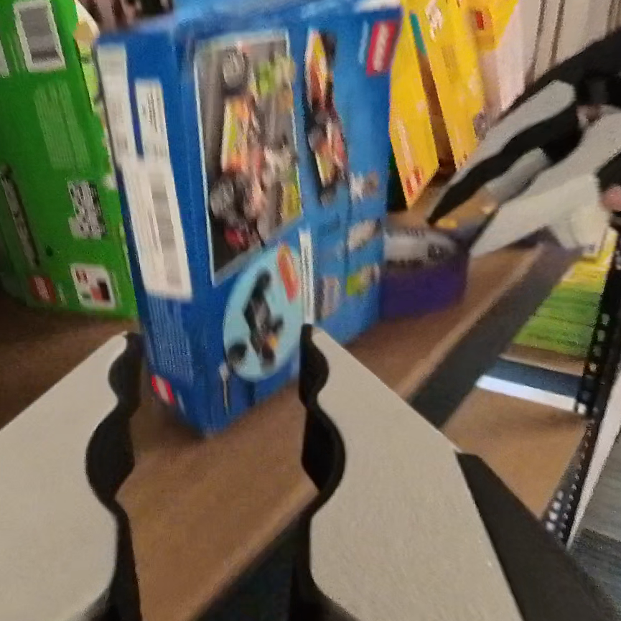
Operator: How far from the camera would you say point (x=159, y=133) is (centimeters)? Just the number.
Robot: 20.0
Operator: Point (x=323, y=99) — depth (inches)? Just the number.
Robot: 10.1
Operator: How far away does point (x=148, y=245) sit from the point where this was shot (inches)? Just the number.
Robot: 8.7
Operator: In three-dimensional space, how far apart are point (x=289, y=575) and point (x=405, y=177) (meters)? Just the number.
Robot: 0.386
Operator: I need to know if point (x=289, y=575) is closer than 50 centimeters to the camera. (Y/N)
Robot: Y
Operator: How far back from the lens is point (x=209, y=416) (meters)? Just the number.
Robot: 0.246
